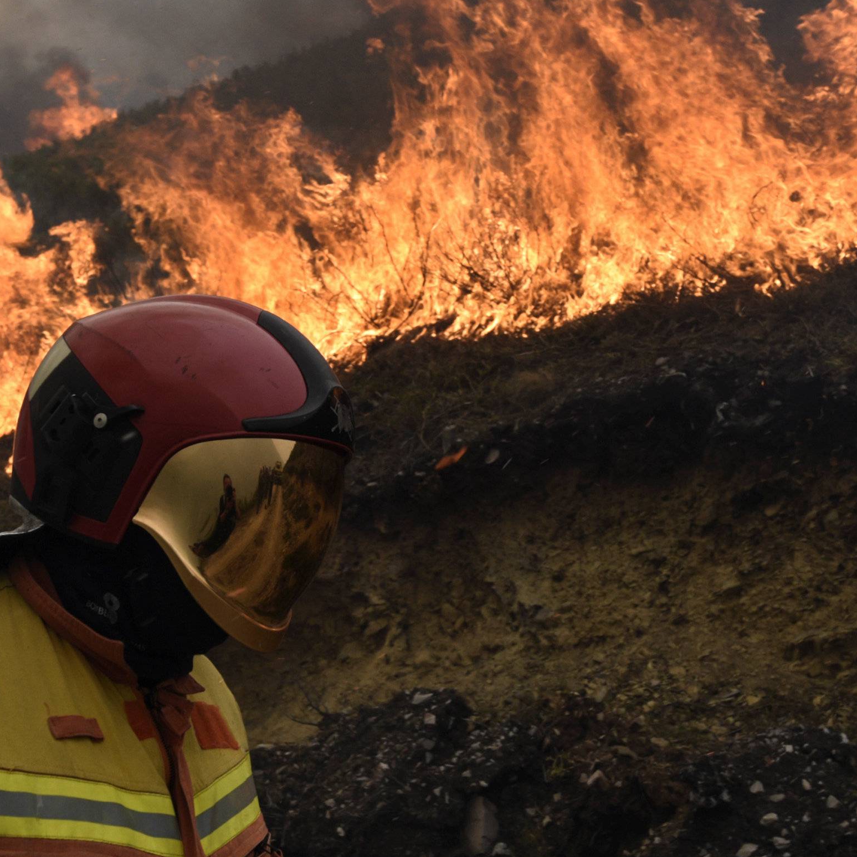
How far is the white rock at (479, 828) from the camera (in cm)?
497.3
